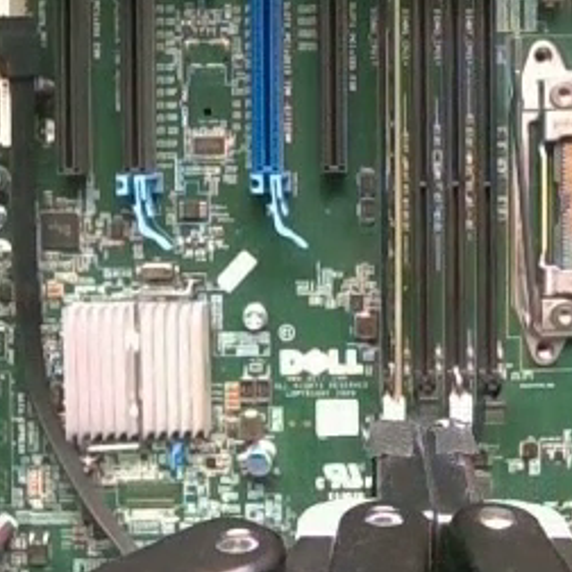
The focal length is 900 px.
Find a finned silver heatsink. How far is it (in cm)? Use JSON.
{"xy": [135, 355], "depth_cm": 27.5}
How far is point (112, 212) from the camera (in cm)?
28.4
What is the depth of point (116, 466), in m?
0.284
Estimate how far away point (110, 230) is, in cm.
28.3
